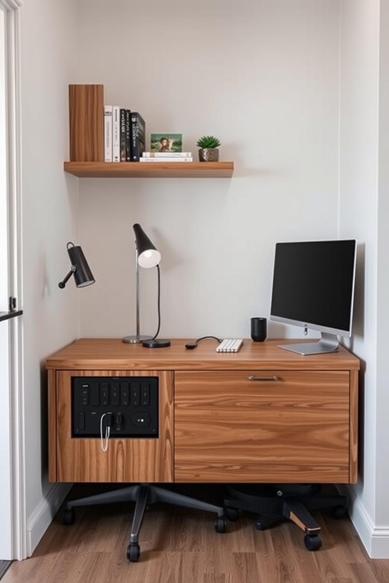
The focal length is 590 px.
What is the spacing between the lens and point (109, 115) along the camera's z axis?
2.73 m

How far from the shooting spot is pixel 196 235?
9.63 ft

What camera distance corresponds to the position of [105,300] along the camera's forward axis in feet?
9.73

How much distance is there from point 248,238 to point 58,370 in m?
1.14

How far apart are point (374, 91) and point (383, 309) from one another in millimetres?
828

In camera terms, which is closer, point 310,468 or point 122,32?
point 310,468

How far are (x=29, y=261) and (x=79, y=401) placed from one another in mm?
614

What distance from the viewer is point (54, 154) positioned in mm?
2553

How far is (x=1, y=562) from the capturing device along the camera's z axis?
7.16ft

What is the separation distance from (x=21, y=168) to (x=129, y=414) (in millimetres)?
1058

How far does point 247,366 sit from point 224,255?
74 centimetres

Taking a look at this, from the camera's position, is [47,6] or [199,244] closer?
[47,6]

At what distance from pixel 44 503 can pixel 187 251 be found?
4.36 feet

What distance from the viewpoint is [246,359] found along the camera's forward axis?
2387 millimetres

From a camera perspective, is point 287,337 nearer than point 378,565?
No

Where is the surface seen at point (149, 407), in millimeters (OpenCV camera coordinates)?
(-182, 475, 2408)

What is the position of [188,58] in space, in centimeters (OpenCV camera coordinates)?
(-3, -115, 290)

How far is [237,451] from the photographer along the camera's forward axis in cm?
239

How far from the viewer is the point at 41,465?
2.42 metres

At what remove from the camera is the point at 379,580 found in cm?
206

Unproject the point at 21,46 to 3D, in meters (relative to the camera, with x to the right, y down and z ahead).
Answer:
(-0.63, -0.89, 2.14)
